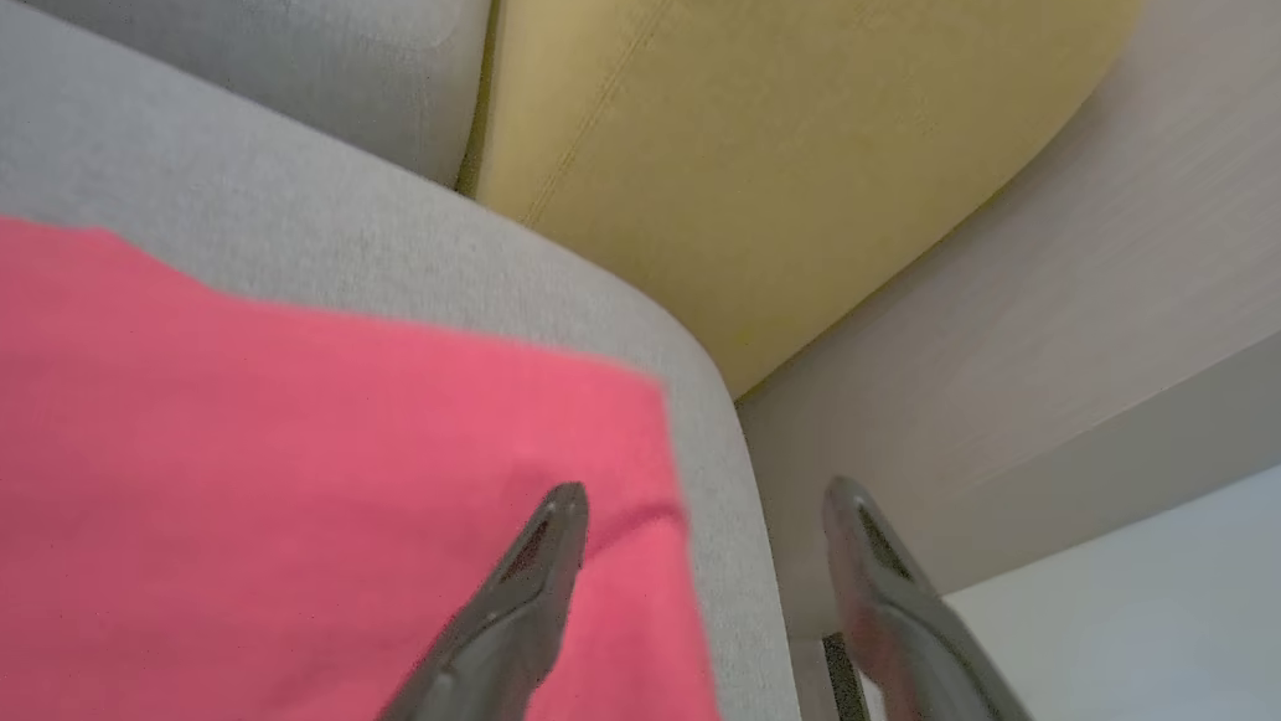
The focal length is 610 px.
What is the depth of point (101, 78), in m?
0.221
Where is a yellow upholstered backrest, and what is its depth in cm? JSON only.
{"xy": [763, 111], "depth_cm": 35.8}
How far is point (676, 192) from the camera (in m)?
0.398
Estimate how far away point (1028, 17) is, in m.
0.336
